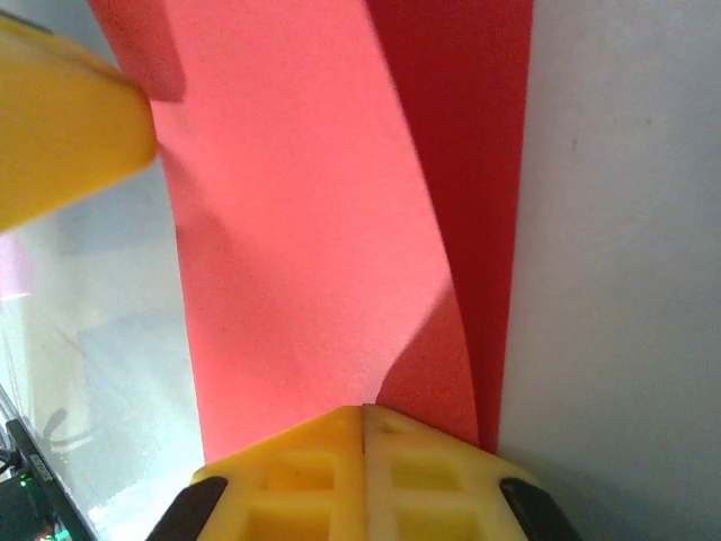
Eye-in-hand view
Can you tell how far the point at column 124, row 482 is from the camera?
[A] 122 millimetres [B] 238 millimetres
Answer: B
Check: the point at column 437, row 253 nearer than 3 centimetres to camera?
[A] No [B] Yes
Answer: A
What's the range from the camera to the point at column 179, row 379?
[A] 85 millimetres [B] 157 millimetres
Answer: B
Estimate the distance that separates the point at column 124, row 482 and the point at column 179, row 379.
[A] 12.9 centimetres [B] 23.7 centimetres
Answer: A
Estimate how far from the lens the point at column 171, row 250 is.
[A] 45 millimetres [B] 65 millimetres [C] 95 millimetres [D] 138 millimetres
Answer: D
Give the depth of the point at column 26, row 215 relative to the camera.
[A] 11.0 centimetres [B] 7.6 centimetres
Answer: B
